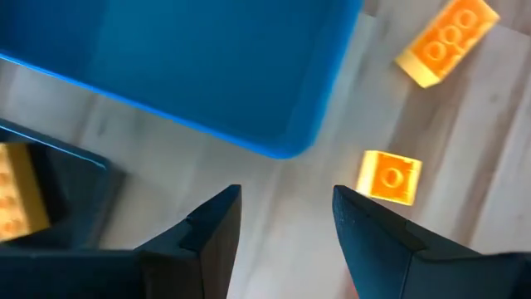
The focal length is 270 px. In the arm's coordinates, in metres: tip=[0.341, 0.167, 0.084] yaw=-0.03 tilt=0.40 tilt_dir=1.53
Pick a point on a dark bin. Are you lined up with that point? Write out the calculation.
Dark bin: at (50, 208)
Where the gripper would land: (280, 182)
Gap right in the image ~ -0.173 m
Gap up in the image ~ -0.018 m
Image right, in the arm's axes = (cos(yaw), sin(yaw)) = (cos(-0.03), sin(-0.03)) = (1.000, -0.030)
Image up, in the arm's axes = (-sin(yaw), cos(yaw)) = (0.030, 1.000)
Move = gap right * image right + gap up * image up = -0.173 * (1.000, -0.030) + (-0.018) * (0.030, 1.000) = (-0.174, -0.013) m
Target = tip + move = (0.341, 0.167) + (-0.174, -0.013) = (0.167, 0.154) m
Length of the move = sqrt((-0.174)**2 + (-0.013)**2) = 0.174 m
Lined up (within 0.02 m)? 0.174 >= 0.02, so no
